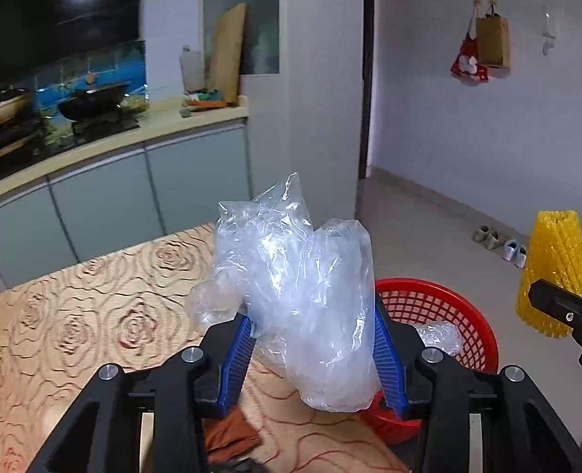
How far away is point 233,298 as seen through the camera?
0.375 ft

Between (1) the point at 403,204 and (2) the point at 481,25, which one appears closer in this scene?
(2) the point at 481,25

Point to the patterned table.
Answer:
(52,317)

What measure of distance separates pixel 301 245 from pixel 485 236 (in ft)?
5.968

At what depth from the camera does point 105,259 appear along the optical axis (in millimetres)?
401

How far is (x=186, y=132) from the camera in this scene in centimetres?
90.2

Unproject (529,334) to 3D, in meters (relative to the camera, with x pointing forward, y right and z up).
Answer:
(0.924, 1.076, -0.461)

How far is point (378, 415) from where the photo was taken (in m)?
0.211

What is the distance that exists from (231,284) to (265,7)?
93.4 centimetres

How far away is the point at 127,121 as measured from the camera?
951 millimetres

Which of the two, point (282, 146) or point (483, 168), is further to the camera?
point (483, 168)

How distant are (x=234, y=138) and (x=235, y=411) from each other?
0.964 meters

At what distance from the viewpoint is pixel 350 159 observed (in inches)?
40.20

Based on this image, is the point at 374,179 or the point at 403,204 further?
the point at 374,179

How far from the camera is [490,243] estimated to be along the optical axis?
145.9cm

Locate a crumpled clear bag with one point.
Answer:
[296, 289]

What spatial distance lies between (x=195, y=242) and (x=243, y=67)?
78.4 cm

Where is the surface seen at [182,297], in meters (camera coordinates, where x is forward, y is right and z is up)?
(0.340, -0.137, -0.077)

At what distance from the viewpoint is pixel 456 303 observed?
1.065 ft
